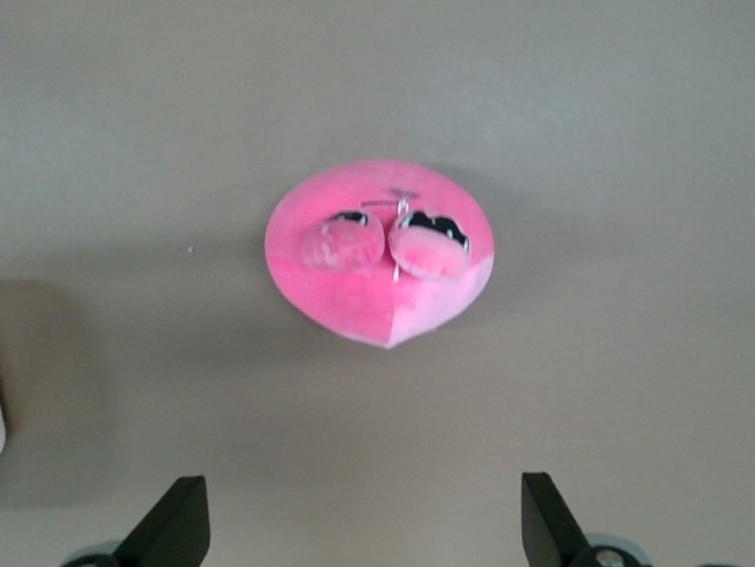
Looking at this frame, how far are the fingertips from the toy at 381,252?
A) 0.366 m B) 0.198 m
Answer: B
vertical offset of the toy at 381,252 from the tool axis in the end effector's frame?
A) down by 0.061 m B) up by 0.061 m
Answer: B
